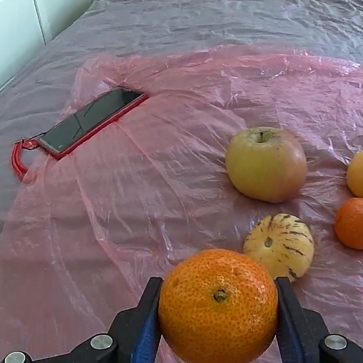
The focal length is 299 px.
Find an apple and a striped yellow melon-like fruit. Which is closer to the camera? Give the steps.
Apple: at (265, 164), depth: about 24.3 cm
Striped yellow melon-like fruit: at (280, 245), depth: about 19.9 cm
Compare the depths: 19.9 < 24.3
Answer: striped yellow melon-like fruit
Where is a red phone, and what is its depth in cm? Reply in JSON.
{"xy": [91, 120], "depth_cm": 36.8}
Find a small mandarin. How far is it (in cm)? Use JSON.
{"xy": [361, 222], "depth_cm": 21.6}
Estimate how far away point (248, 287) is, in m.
0.092
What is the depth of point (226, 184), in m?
0.273
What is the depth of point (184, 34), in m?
0.545
